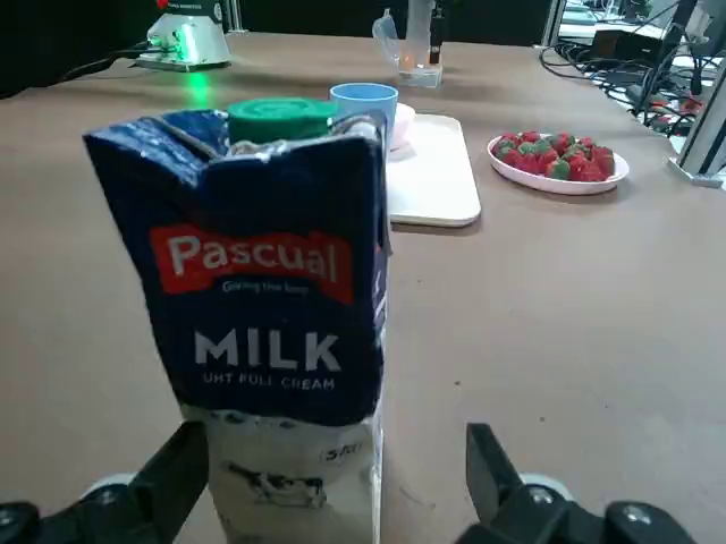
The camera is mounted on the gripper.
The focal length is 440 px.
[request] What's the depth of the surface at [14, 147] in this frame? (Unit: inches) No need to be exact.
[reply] 24
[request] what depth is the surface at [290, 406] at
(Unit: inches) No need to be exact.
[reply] 5
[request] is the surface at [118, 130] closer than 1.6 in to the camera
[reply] No.
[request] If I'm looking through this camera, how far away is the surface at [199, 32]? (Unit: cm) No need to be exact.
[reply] 102
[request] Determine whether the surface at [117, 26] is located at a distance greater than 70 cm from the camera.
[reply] Yes.
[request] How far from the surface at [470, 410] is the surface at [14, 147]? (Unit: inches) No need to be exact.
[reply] 28
